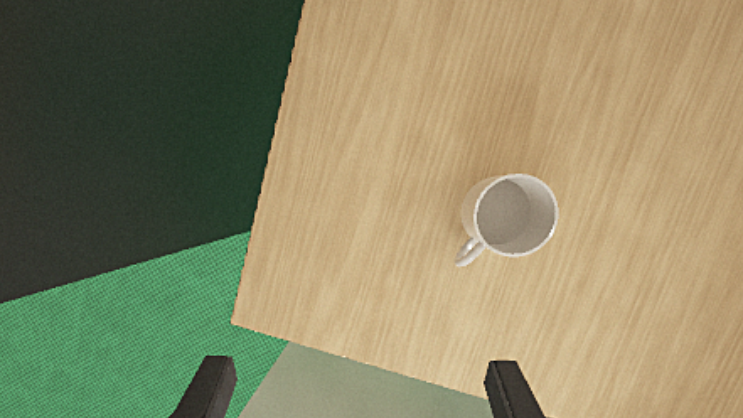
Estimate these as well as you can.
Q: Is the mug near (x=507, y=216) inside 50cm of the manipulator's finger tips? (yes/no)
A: yes
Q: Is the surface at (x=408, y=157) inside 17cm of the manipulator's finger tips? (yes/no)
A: no
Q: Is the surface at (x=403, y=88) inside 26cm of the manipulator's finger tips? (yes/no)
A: no
